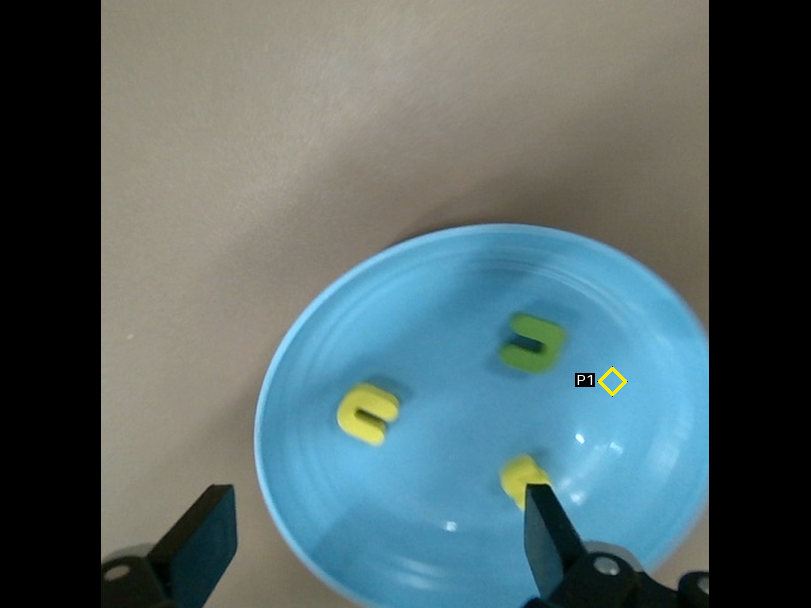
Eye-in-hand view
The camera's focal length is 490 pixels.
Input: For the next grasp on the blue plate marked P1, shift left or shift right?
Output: right
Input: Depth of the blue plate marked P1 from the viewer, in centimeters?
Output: 21.5
